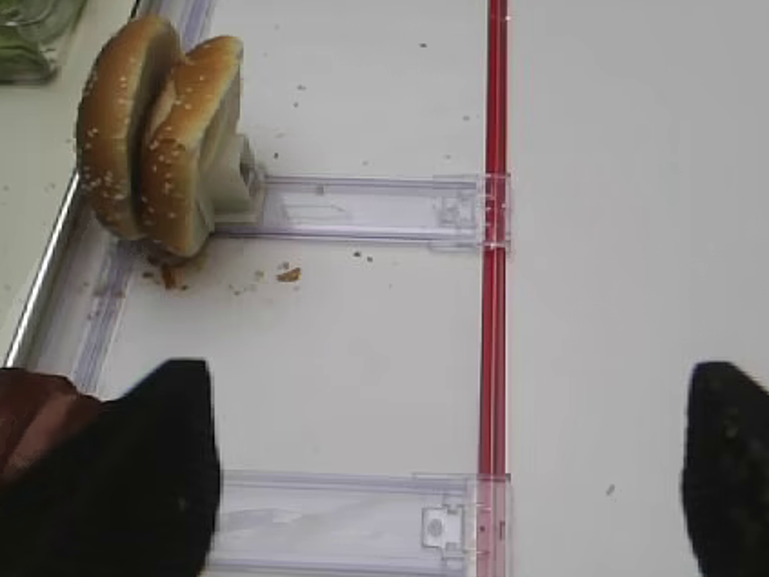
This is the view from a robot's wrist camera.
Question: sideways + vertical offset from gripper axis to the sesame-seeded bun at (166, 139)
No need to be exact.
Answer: left by 10 cm, then down by 3 cm

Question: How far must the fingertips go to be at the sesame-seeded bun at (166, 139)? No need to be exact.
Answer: about 23 cm

